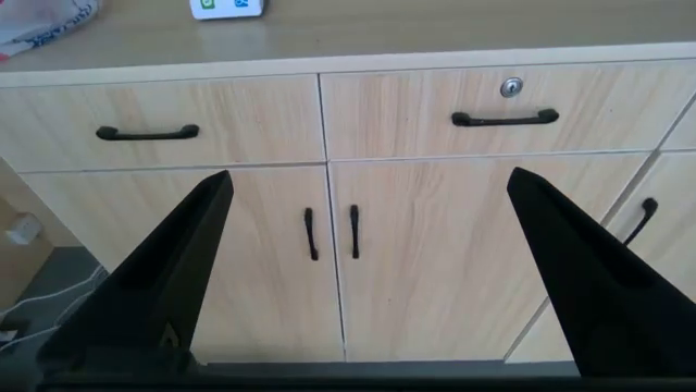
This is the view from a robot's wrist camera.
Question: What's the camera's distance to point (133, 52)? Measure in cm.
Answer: 41.6 centimeters or so.

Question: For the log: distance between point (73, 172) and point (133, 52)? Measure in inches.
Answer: Best guess: 8.7 inches.

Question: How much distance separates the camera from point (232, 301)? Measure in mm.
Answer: It's 844 millimeters away.

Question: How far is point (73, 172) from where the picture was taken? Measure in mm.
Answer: Approximately 513 millimeters.

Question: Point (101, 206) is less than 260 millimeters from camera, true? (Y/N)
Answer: N.

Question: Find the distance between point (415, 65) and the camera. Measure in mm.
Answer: About 409 millimeters.

